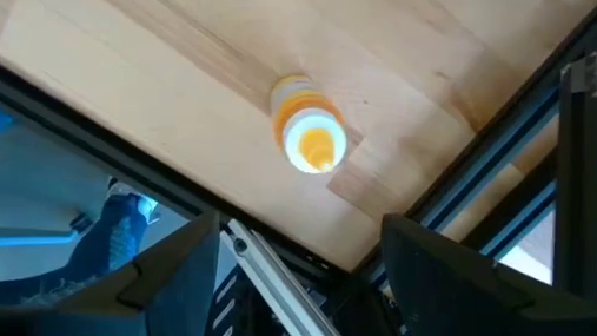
How far is it from point column 411, row 156 over to the small orange-and-white bottle at column 307, row 126?
A. 5.5 inches
B. 10.3 inches
Answer: A. 5.5 inches
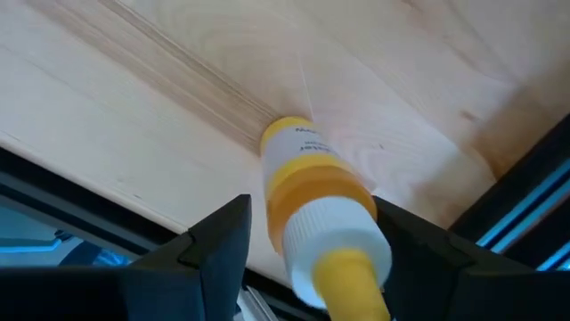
How far is it from the yellow-capped bottle at column 316, row 209 over to point column 168, row 264?
A. 2.5 inches
B. 1.4 inches
Answer: B. 1.4 inches
